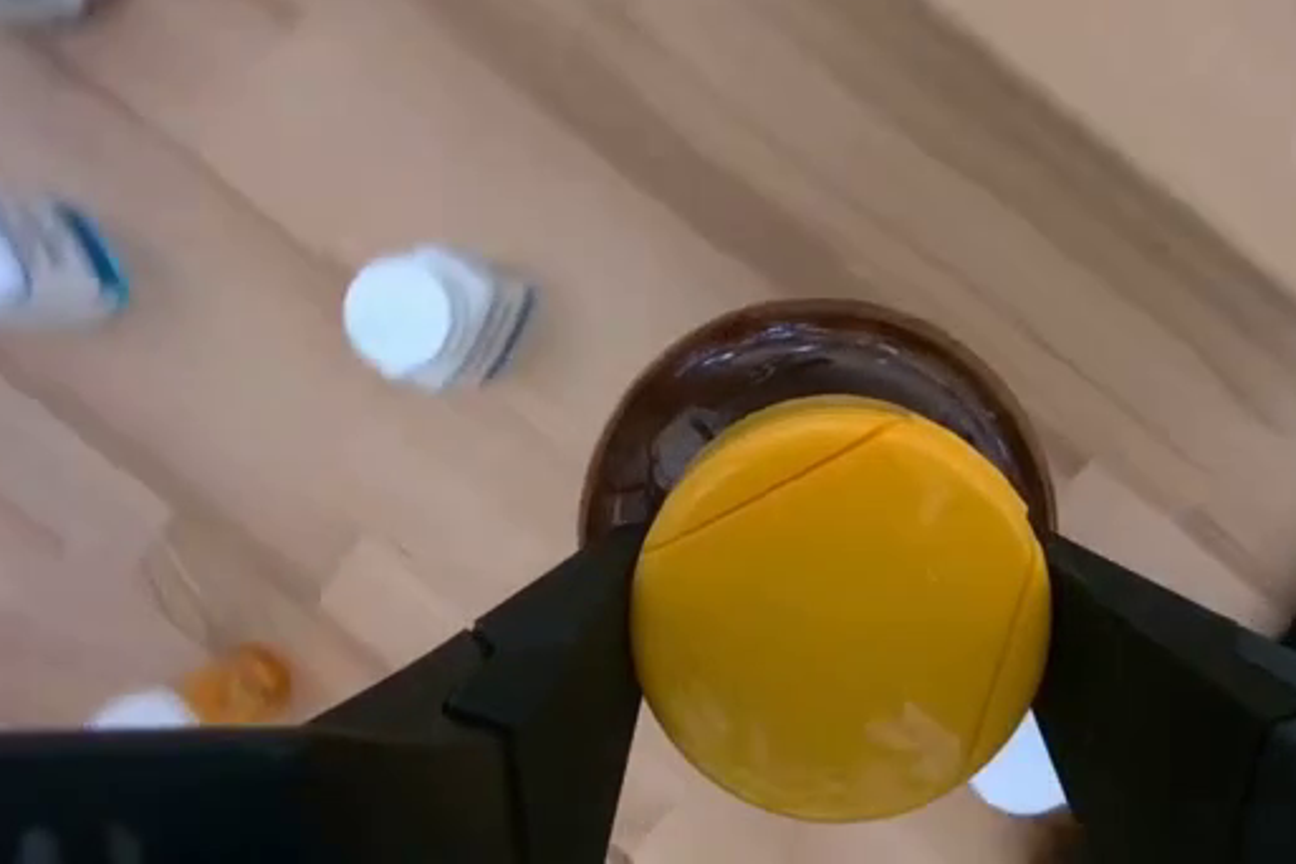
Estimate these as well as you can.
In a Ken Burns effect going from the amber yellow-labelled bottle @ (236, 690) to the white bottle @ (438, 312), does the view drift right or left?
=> Right.
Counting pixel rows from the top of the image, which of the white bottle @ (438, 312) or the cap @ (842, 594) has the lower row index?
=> The white bottle.
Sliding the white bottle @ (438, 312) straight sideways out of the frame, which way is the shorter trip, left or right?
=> Left.
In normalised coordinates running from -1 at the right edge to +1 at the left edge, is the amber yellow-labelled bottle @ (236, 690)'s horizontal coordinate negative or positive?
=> Positive.
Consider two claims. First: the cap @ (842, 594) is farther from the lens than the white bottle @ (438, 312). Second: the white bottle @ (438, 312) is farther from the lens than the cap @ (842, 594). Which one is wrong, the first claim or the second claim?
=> The first claim.
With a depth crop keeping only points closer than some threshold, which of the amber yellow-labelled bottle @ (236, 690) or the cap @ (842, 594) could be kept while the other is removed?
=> The cap.
